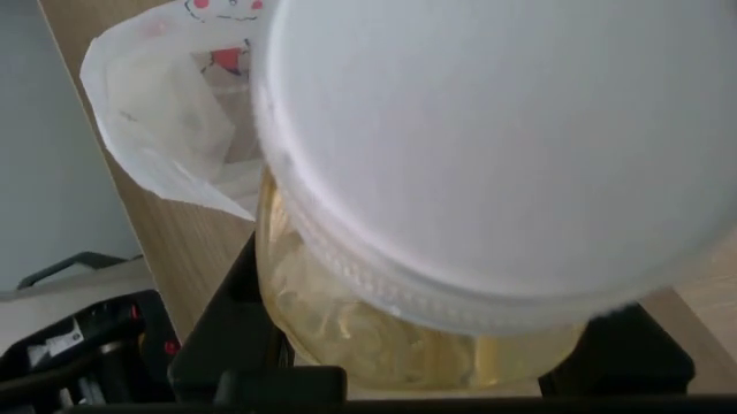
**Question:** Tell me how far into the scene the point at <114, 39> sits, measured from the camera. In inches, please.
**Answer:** It's about 12.0 inches away.

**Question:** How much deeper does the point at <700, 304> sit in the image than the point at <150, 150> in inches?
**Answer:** It's 2.9 inches farther away.

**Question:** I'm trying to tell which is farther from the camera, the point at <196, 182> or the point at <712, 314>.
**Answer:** The point at <712, 314>, by depth.

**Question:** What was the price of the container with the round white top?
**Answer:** Can't tell from the photo

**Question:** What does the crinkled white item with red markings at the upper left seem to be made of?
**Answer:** Thin plastic

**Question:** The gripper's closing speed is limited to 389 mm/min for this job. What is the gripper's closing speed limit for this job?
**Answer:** The closing speed limit is 389 mm/min.

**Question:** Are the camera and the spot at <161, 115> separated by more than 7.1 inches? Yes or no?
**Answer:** Yes.

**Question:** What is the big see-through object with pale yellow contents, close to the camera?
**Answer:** It is a jar or similar container with a round lid.

